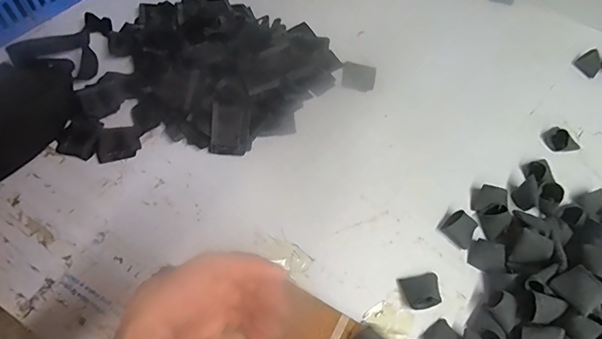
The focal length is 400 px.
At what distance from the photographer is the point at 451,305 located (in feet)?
1.518

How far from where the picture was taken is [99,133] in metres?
0.529

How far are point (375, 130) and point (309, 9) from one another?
10.36 inches

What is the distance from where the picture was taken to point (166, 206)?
0.503 meters

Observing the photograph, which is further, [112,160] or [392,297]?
[112,160]

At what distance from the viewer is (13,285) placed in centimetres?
44.1

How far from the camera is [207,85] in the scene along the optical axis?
0.518 m

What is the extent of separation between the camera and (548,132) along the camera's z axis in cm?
59.5

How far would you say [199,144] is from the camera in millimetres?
532

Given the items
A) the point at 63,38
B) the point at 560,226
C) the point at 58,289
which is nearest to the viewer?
the point at 58,289

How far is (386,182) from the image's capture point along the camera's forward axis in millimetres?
537

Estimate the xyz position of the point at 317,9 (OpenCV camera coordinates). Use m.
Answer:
(0.029, -0.279, 0.698)

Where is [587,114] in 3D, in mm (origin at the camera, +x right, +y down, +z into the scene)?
(446, -86, 623)

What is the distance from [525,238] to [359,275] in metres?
0.196

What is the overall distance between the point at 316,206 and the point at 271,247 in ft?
0.257

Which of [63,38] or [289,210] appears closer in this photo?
[289,210]

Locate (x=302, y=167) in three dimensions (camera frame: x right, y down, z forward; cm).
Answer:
(0.2, -0.3, 53.8)

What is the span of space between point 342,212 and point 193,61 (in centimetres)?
27.7

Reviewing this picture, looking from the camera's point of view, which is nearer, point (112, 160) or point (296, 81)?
point (112, 160)

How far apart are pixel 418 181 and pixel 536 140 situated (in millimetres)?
206

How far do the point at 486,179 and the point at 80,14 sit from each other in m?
0.666

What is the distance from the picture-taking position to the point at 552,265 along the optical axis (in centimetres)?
43.7

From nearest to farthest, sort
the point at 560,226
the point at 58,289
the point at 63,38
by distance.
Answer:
the point at 58,289
the point at 560,226
the point at 63,38
